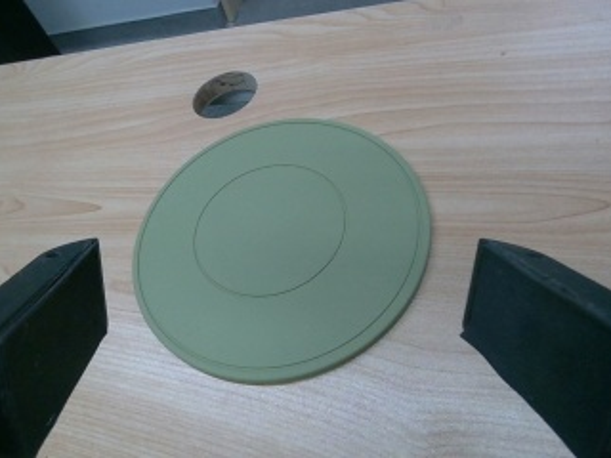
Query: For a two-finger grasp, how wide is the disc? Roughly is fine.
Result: ~15 centimeters
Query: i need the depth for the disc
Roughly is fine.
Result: ~21 centimeters
